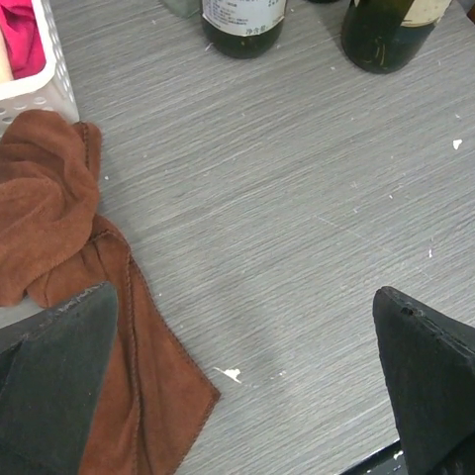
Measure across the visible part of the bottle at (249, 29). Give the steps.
True size ≈ 6.5 cm
Edge pixels: (204, 29), (281, 29)
Size in pixels = 281 − 204 = 77 px
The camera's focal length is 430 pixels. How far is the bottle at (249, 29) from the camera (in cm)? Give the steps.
Distance from the camera = focal length × true size ÷ size in pixels = 430 × 6.5 ÷ 77 = 36.3 cm
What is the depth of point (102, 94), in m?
0.371
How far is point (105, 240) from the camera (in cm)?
32.4
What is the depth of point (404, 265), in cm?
35.4
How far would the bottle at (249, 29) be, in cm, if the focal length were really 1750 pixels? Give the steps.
Distance from the camera = focal length × true size ÷ size in pixels = 1750 × 6.5 ÷ 77 = 147.7 cm
